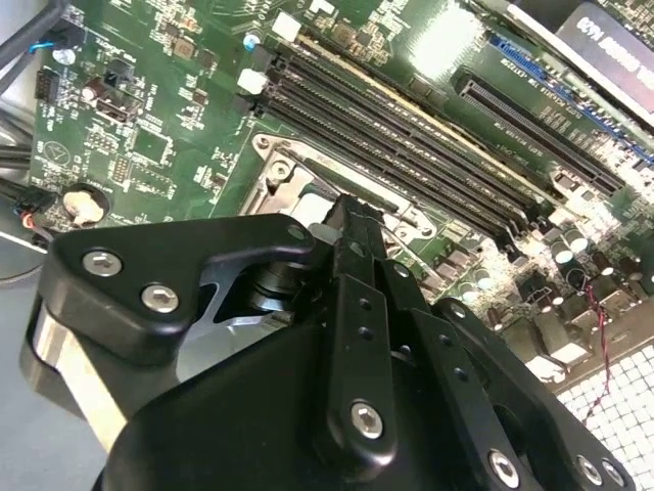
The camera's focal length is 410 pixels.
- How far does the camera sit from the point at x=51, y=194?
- 209 millimetres
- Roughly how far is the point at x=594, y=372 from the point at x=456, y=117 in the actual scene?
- 160 millimetres
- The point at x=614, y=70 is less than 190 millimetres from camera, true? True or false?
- true
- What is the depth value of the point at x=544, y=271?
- 222 millimetres
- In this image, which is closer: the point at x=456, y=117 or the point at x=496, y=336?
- the point at x=496, y=336
